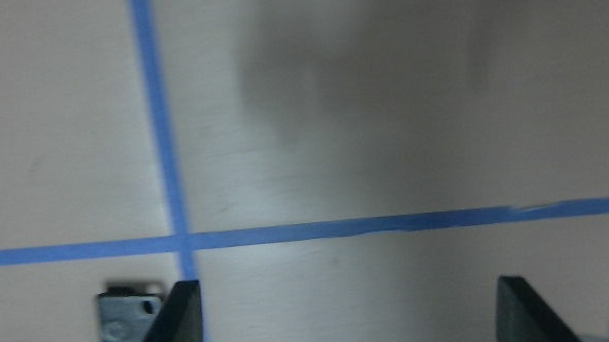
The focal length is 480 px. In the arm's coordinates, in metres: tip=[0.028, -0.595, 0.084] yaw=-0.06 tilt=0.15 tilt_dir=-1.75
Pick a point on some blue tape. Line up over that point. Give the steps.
Blue tape: at (157, 92)
Where the gripper would land: (336, 179)
Offset right in the picture ≈ -0.088 m
Offset up in the picture ≈ 0.049 m
Picture right, in the arm's axes = (cos(yaw), sin(yaw)) = (cos(-0.06), sin(-0.06)) = (0.998, -0.060)
Picture up, in the arm's axes = (-sin(yaw), cos(yaw)) = (0.060, 0.998)
Move = offset right × picture right + offset up × picture up = -0.088 × (0.998, -0.060) + 0.049 × (0.060, 0.998) = (-0.085, 0.054) m
Target = tip + move = (0.028, -0.595) + (-0.085, 0.054) = (-0.057, -0.541) m
Distance to move = √((-0.085)² + 0.054²) = 0.101 m
Already lined up (within 0.02 m)? 0.101 ≥ 0.02, so no
